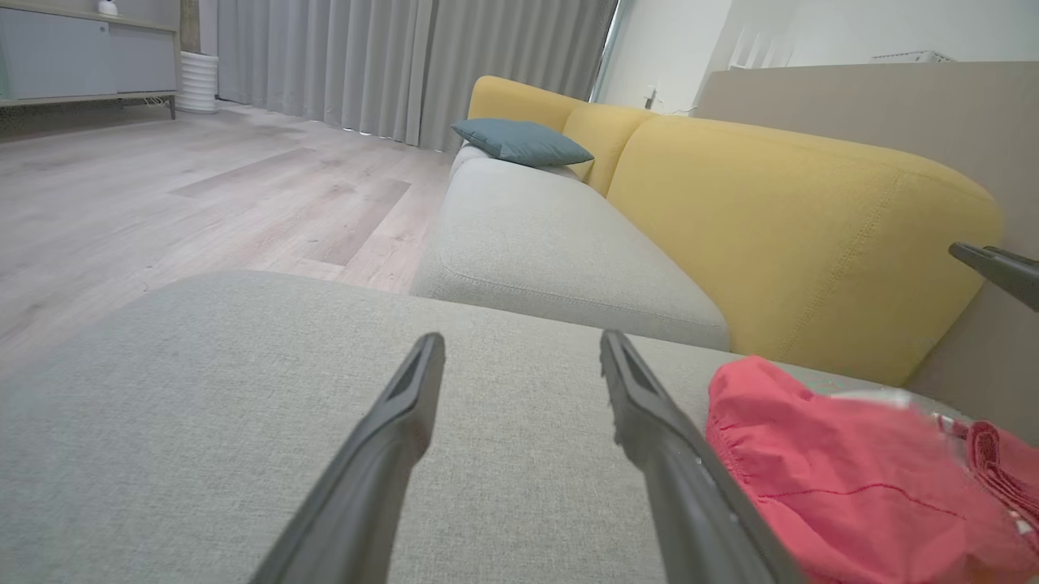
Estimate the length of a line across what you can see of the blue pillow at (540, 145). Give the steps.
True span: about 64.9 cm
Endpoints: (451, 126), (592, 157)
Apparent span = sqrt((592 - 451)^2 + (157 - 126)^2) = 144 px
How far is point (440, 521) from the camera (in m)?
0.213
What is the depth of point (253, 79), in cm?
312.8
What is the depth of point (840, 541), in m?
0.204
